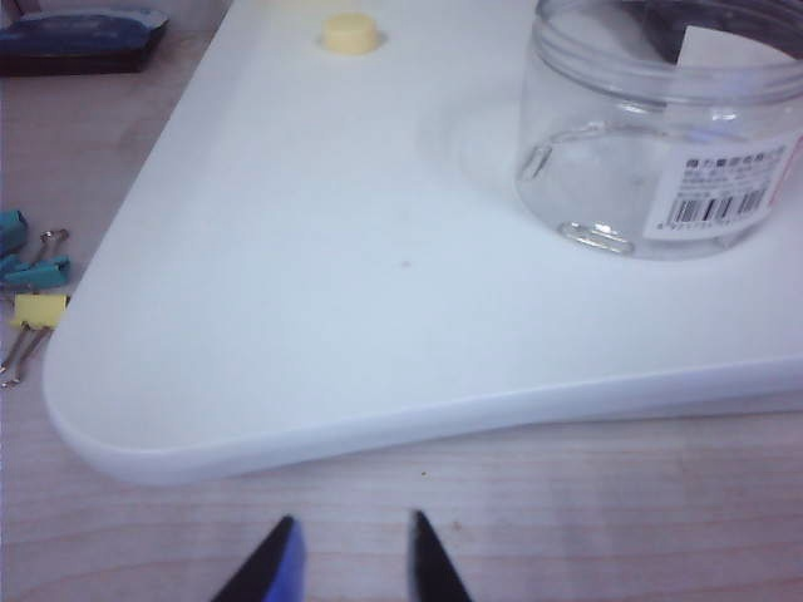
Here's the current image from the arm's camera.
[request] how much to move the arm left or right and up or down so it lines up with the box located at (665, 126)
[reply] Right: 8.4 cm and up: 4.2 cm
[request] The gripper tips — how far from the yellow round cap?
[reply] 30.9 cm
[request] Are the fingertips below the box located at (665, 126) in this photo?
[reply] Yes
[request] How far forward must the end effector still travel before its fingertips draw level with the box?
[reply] 11.2 cm
